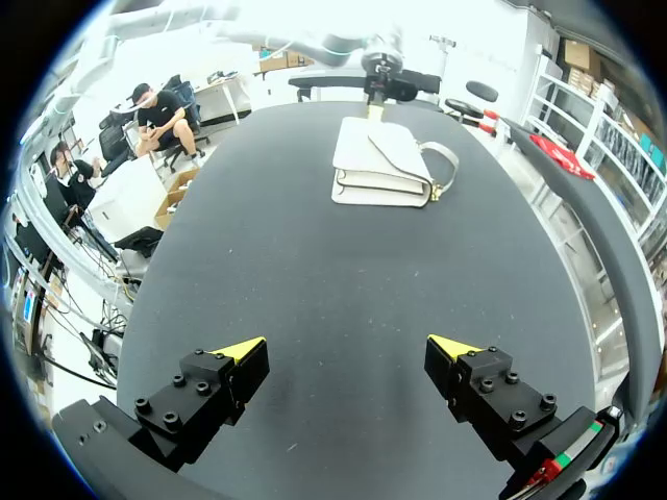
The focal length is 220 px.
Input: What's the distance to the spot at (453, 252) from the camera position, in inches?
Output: 10.2 inches
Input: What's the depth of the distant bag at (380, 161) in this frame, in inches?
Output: 10.3 inches
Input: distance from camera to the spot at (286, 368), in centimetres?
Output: 17.9 centimetres
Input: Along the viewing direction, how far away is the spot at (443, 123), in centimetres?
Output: 54.8 centimetres
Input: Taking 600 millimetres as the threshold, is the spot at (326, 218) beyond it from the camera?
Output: no
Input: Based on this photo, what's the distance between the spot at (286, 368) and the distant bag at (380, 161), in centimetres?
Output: 26.0 centimetres
